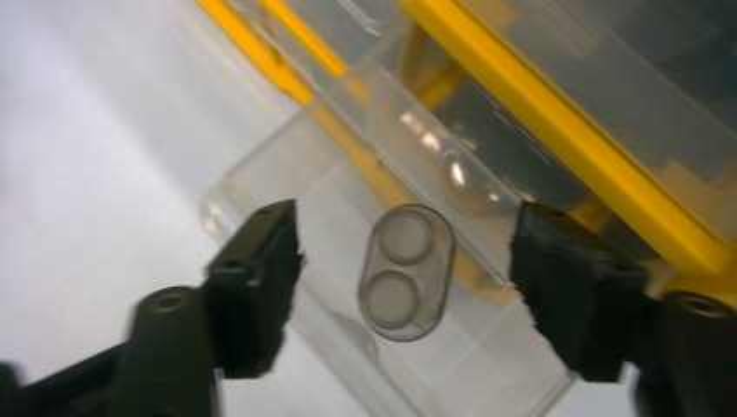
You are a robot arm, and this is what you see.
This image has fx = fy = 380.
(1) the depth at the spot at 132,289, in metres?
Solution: Depth: 0.300 metres.
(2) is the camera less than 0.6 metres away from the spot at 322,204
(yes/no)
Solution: Yes.
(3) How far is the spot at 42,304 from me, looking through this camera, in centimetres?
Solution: Close to 29.5 centimetres.
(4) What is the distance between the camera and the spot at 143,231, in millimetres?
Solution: Depth: 310 millimetres.
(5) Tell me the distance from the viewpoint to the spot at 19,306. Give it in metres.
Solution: That's 0.294 metres.
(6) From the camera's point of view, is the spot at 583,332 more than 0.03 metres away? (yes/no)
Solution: Yes.
